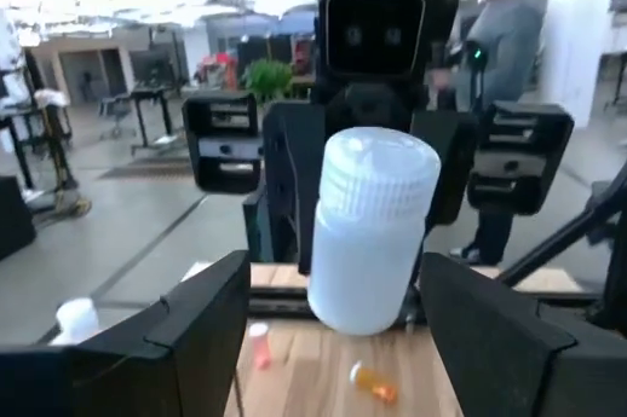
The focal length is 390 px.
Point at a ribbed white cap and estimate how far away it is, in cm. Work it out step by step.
Position in the image: (381, 163)
Edges: (322, 168), (437, 179)
Size in the image = sqrt((437 - 322)^2 + (179 - 168)^2) = 116 px
Real size: about 3.0 cm
Distance from the camera = focal length * real size / size in the image = 390 * 3.0 / 116 = 10.1 cm
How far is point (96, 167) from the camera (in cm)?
519.1
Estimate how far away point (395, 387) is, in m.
0.51
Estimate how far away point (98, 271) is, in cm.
269.4
